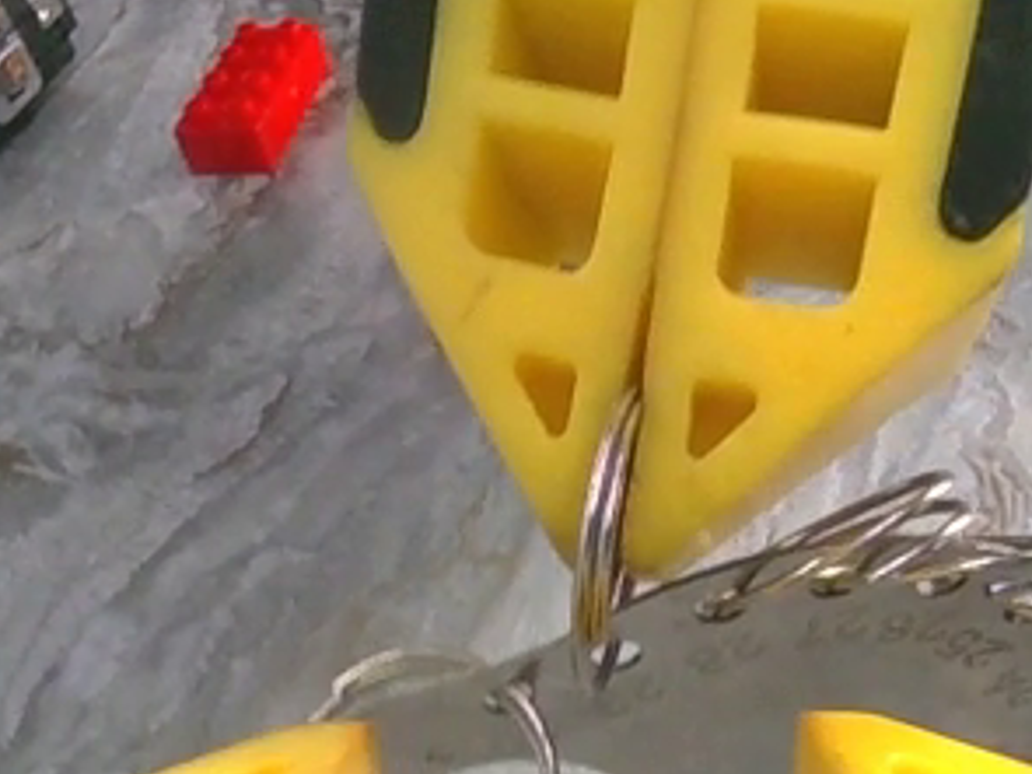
Grasp planning: width of the studded red block?
[a] 0.049 m
[b] 0.034 m
[b] 0.034 m
